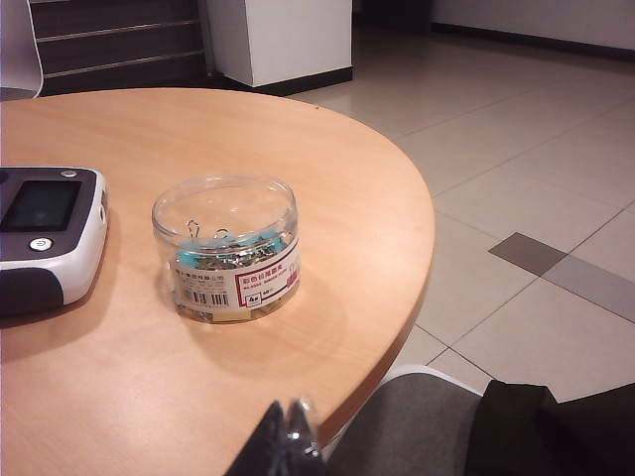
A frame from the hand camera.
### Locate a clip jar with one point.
(x=226, y=249)

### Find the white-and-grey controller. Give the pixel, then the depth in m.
(x=46, y=239), 0.314 m

